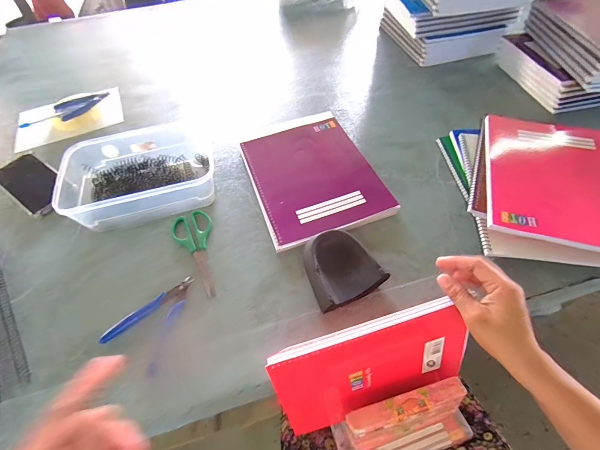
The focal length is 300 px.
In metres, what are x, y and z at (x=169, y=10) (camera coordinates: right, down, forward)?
(-0.466, -0.766, 1.080)

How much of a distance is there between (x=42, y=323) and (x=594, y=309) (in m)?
1.762

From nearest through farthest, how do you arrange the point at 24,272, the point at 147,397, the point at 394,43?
the point at 147,397 → the point at 24,272 → the point at 394,43

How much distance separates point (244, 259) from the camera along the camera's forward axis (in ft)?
1.463

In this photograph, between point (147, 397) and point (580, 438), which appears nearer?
point (580, 438)

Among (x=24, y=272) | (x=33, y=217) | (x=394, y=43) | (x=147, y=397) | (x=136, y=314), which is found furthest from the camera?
(x=394, y=43)

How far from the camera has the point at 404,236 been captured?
1.500ft

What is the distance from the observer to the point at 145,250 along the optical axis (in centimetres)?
46.6

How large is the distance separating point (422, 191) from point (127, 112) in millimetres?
673

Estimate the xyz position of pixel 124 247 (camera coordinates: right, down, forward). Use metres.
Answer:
(-0.278, 0.036, 0.478)

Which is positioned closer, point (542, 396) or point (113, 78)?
point (542, 396)

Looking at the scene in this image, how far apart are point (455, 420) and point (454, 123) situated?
0.506 m

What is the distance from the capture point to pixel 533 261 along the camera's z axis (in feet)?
1.366

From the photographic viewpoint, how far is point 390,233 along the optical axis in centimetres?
46.0

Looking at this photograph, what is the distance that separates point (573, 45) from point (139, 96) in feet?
3.143

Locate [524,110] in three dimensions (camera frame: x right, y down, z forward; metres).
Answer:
(0.523, -0.267, 0.704)

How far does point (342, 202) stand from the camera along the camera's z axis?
1.584 ft

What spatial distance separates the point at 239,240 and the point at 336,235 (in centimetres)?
15.2

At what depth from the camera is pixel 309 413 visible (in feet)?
1.344

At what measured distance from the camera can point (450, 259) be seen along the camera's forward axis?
1.117ft

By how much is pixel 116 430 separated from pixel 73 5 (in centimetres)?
284.1

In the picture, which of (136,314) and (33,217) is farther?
(33,217)

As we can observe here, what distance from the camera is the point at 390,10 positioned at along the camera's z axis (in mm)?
811
